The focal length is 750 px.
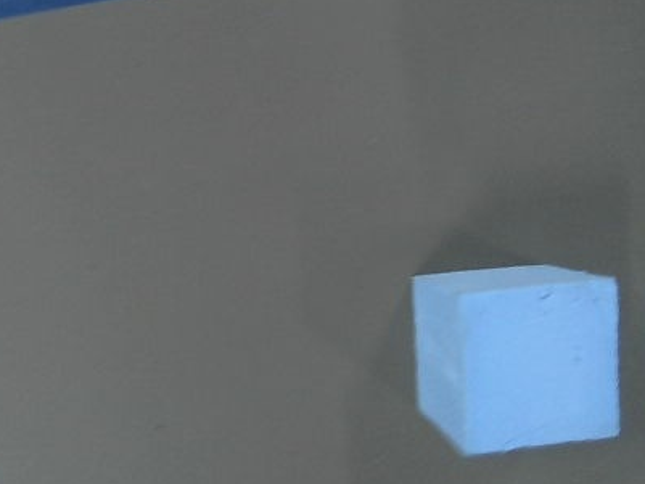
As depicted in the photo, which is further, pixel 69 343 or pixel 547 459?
pixel 547 459

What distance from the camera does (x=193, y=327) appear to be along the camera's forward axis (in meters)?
0.321

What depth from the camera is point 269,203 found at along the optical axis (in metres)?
0.323

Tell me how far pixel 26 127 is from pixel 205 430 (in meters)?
0.149

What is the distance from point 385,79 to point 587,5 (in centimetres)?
9.8

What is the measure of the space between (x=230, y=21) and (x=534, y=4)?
0.442ft

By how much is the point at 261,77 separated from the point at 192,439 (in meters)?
0.160

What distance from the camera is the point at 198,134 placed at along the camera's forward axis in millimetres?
315

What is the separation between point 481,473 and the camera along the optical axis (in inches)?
13.72

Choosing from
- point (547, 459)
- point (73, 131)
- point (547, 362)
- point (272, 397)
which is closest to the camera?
point (547, 362)

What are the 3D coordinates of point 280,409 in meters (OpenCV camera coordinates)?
(-0.019, 0.074, 0.330)

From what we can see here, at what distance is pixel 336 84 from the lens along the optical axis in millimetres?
324

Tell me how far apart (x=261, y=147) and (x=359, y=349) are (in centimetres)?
10.0

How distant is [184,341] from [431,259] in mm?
115

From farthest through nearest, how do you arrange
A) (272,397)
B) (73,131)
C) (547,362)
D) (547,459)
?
(547,459)
(272,397)
(73,131)
(547,362)

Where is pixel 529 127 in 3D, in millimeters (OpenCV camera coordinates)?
(93, -51, 340)

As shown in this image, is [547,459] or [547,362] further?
[547,459]

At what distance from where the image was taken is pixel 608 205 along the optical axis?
34.9cm

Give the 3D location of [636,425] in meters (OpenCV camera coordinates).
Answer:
(0.148, 0.087, 0.359)

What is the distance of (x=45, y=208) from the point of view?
307 mm

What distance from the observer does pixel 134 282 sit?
1.034ft

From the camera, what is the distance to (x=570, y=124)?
1.126 ft

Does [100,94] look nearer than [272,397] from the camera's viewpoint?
Yes
